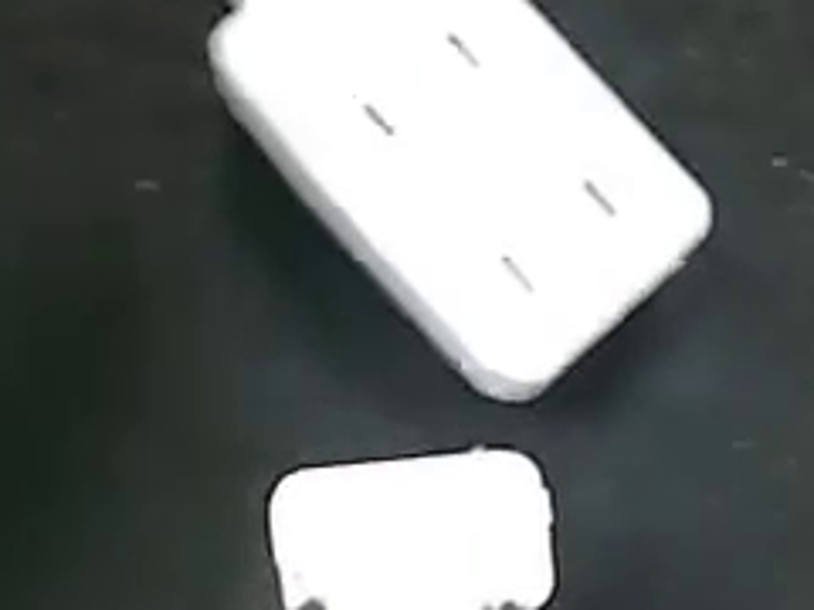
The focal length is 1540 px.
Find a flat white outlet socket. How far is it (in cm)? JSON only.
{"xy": [466, 188], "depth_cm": 16.1}
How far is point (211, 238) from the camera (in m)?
0.176
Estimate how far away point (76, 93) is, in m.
0.175
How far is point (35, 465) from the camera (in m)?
0.172
